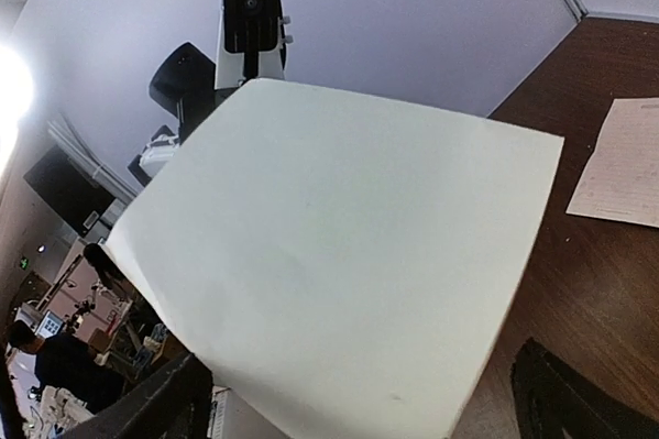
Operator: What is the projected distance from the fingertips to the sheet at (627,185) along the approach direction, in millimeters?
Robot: 270
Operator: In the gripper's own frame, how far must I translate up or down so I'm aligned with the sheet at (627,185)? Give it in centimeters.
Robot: down: 7.5
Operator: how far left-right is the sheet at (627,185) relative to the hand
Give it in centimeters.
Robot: right: 32.3
